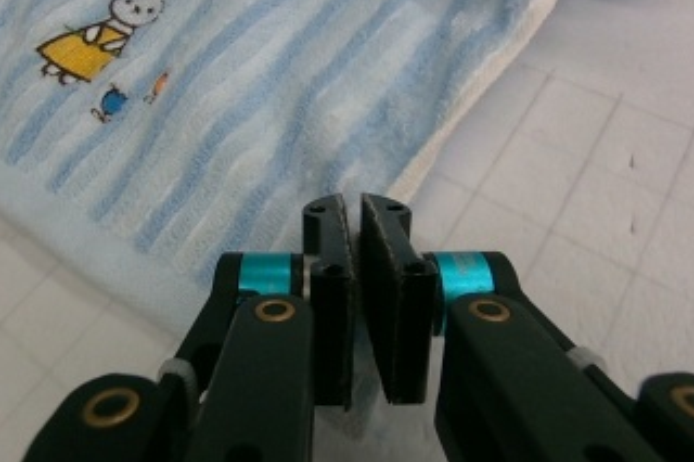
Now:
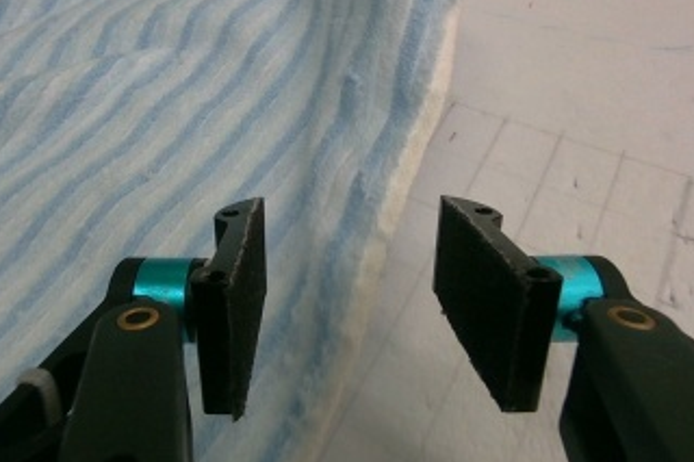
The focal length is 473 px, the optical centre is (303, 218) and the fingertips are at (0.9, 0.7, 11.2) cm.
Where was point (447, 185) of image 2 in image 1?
[473, 155]
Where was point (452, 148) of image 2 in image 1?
[483, 108]
